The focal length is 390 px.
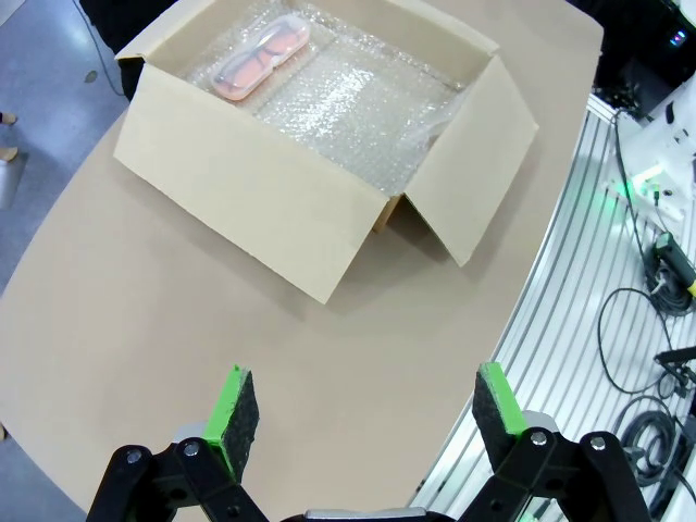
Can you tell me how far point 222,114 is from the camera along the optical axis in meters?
0.382

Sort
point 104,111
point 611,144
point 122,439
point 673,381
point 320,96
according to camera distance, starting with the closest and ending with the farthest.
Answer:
point 122,439 → point 320,96 → point 673,381 → point 611,144 → point 104,111

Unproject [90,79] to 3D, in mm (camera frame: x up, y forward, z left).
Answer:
(960, 1559, 1318)

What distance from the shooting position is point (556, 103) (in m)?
0.533

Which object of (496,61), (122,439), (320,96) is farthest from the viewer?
(320,96)

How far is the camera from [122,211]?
1.458 feet

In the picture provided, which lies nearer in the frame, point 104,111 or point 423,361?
point 423,361

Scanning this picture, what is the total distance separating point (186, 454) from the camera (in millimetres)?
92

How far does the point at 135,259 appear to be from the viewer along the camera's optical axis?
1.417 ft

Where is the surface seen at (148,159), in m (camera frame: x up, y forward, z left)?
(0.129, 0.421, 0.239)

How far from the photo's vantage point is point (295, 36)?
0.494 m

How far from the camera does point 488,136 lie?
0.413 metres

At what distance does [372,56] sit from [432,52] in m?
0.089

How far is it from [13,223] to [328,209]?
1842 mm

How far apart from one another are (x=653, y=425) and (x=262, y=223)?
0.773 metres

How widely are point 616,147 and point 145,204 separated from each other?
882mm

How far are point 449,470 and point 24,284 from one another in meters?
0.671

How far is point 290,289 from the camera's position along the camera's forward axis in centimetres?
43.7

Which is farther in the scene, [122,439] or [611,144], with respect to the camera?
[611,144]

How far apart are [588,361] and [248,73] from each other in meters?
0.704

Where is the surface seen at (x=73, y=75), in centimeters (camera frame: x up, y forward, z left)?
(102.3, 156.6, 146.6)

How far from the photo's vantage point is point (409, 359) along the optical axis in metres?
0.427

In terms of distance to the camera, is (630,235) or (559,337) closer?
(559,337)
